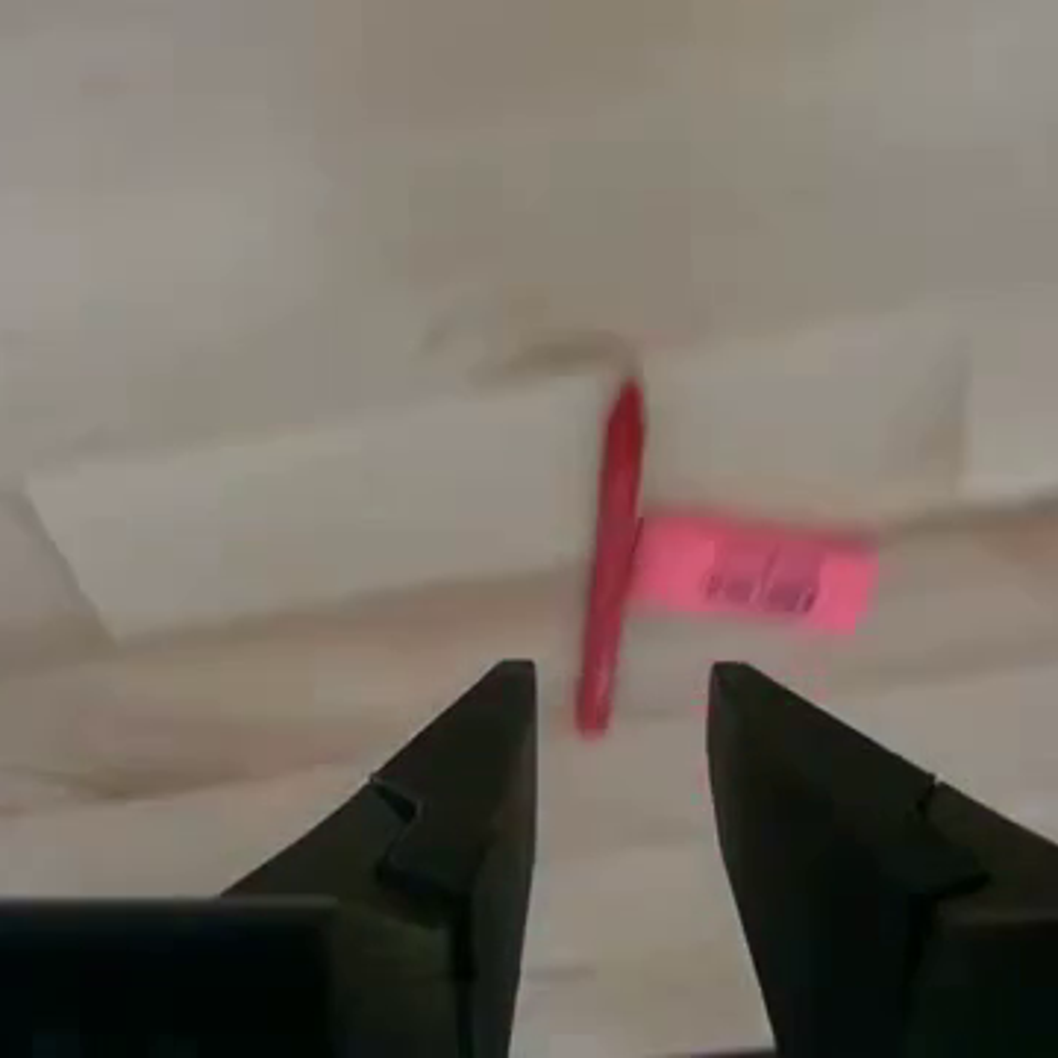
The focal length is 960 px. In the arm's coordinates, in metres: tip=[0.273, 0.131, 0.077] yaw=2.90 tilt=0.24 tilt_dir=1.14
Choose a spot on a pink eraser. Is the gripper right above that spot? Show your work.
Pink eraser: at (730, 568)
Going straight down, the gripper lands at: (620, 376)
Offset right in the image ~ 0.025 m
Offset up in the image ~ -0.041 m
Image right, in the arm's axes = (cos(yaw), sin(yaw)) = (cos(2.90), sin(2.90)) = (-0.971, 0.239)
Image up, in the arm's axes = (-sin(yaw), cos(yaw)) = (-0.239, -0.971)
Move = offset right * image right + offset up * image up = 0.025 * (-0.971, 0.239) + (-0.041) * (-0.239, -0.971) = (-0.014, 0.046) m
Goal = tip + move = (0.273, 0.131) + (-0.014, 0.046) = (0.259, 0.177) m
Distance to move = sqrt((-0.014)**2 + 0.046**2) = 0.048 m
Lined up (within 0.02 m)? 0.048 >= 0.02, so no
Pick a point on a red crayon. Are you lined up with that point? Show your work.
Red crayon: at (618, 504)
Going straight down, the gripper lands at: (620, 376)
Offset right in the image ~ 0.001 m
Offset up in the image ~ -0.025 m
Image right, in the arm's axes = (cos(yaw), sin(yaw)) = (cos(2.90), sin(2.90)) = (-0.971, 0.239)
Image up, in the arm's axes = (-sin(yaw), cos(yaw)) = (-0.239, -0.971)
Move = offset right * image right + offset up * image up = 0.001 * (-0.971, 0.239) + (-0.025) * (-0.239, -0.971) = (0.005, 0.025) m
Goal = tip + move = (0.273, 0.131) + (0.005, 0.025) = (0.278, 0.156) m
Distance to move = sqrt(0.005**2 + 0.025**2) = 0.025 m
Lined up (within 0.02 m)? 0.025 >= 0.02, so no
